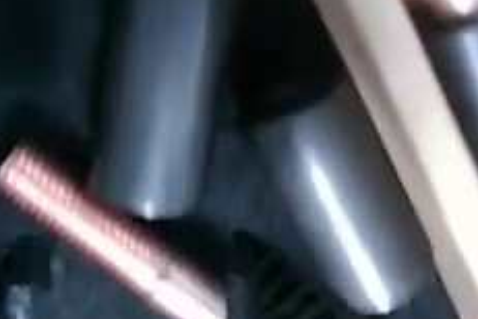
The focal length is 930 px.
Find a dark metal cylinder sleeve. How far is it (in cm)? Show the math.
Position in the image: (172, 11)
Edge pixels: (106, 82), (218, 100)
Apparent size = √((218 - 106)² + (100 - 82)²) = 113 px
True size ≈ 1.6 cm
Distance = focal length × true size / apparent size = 930 × 1.6 / 113 = 13.2 cm
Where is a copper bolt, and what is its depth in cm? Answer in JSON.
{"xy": [187, 297], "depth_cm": 15.1}
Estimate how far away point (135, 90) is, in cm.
12.9
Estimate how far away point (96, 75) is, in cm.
15.0
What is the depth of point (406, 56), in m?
0.10
